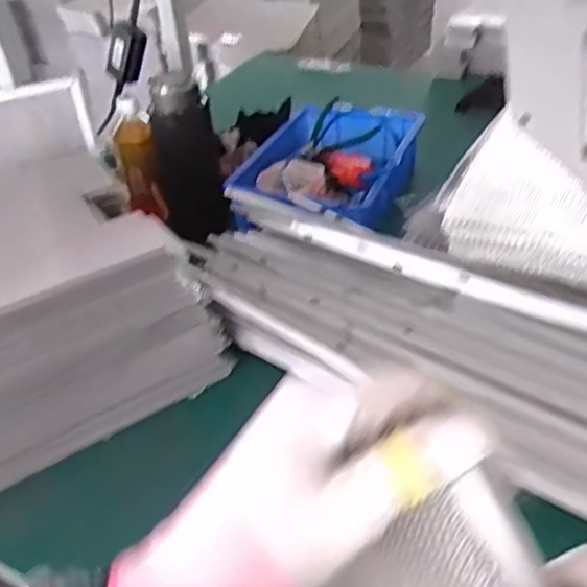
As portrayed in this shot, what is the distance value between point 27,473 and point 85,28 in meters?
2.233

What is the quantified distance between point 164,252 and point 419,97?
97.5 centimetres

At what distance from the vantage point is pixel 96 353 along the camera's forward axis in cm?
63.3

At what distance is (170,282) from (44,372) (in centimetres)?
14.3

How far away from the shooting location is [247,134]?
1057 millimetres

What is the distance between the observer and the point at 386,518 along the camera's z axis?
0.229 metres

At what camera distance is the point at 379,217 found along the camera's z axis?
95.9 centimetres

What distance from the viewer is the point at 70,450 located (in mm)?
661

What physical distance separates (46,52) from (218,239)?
2.160m

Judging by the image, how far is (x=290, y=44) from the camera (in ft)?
6.571

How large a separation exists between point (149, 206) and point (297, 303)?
41.7 cm

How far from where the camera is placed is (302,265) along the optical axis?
758mm

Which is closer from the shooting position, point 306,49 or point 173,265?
point 173,265

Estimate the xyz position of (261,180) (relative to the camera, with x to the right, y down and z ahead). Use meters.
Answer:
(-0.044, -0.158, 0.909)

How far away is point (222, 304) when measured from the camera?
683 mm

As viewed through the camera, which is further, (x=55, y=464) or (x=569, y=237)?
(x=55, y=464)

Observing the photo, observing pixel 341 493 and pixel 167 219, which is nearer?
pixel 341 493

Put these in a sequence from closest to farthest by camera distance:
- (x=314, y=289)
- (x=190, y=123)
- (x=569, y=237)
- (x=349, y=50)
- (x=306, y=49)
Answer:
(x=569, y=237), (x=314, y=289), (x=190, y=123), (x=306, y=49), (x=349, y=50)

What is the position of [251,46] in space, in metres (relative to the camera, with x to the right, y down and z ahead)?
(-0.128, -0.751, 1.989)

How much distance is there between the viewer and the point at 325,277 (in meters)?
0.731

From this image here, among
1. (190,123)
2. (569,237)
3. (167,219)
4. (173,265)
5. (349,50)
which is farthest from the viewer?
(349,50)

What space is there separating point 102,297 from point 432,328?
0.319 m

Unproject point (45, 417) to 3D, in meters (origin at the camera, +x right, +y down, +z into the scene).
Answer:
(-0.237, 0.118, 0.625)
